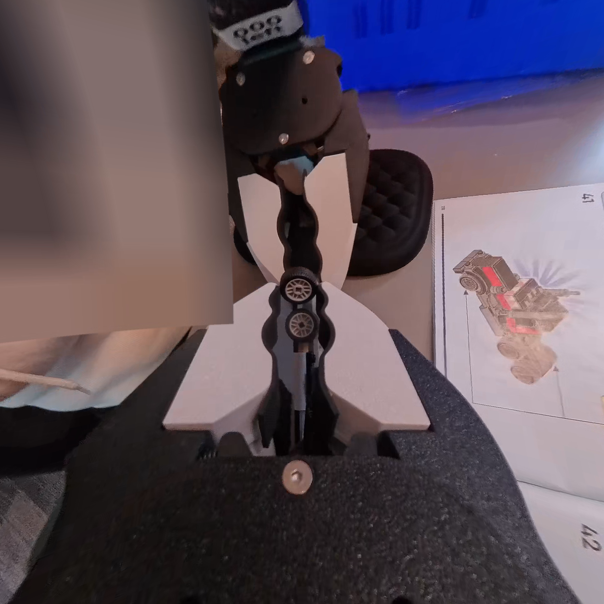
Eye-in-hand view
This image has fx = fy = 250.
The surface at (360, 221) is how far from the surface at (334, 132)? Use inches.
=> 3.1 inches.
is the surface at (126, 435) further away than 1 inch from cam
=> Yes.
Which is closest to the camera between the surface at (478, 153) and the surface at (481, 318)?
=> The surface at (481, 318).
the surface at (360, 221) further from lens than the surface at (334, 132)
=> Yes.
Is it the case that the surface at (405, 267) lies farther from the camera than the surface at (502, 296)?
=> Yes.
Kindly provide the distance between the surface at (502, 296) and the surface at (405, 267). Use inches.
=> 2.6 inches.
